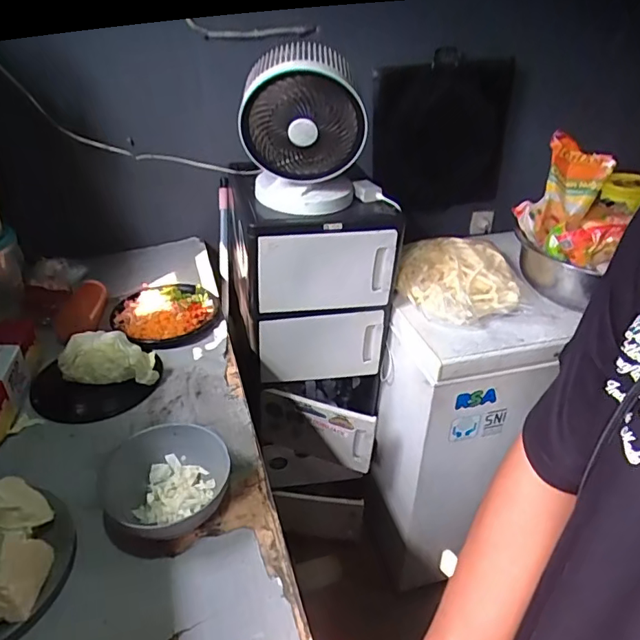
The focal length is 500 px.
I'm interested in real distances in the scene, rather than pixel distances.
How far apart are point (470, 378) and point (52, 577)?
2.671 feet

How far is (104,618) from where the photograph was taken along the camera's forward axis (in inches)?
22.52

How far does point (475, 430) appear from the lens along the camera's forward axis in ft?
3.84

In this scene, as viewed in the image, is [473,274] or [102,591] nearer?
[102,591]

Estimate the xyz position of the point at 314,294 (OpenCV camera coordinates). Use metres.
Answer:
(-0.013, -0.056, 1.113)

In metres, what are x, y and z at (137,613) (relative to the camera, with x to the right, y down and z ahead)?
(-0.209, 0.337, 0.578)

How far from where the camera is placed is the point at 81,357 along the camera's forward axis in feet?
2.81

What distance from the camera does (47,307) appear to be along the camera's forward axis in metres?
1.12

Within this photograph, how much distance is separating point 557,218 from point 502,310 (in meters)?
0.28

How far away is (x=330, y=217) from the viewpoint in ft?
3.50

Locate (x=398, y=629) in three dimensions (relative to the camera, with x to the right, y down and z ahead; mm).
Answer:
(230, 902, 1466)

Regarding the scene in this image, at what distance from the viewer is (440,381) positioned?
105.0cm

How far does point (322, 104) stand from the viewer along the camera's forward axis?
987 millimetres

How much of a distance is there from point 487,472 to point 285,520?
1.984ft

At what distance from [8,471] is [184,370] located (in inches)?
12.67

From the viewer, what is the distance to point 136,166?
4.209 feet

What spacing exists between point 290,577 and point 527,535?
0.31m

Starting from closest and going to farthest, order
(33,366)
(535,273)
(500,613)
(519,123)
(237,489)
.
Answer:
(500,613), (237,489), (33,366), (535,273), (519,123)

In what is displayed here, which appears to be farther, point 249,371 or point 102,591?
point 249,371

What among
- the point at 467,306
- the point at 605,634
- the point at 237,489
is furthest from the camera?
the point at 467,306

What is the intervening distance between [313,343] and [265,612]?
0.66 meters

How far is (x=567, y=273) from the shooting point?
3.975ft

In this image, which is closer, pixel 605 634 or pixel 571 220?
pixel 605 634
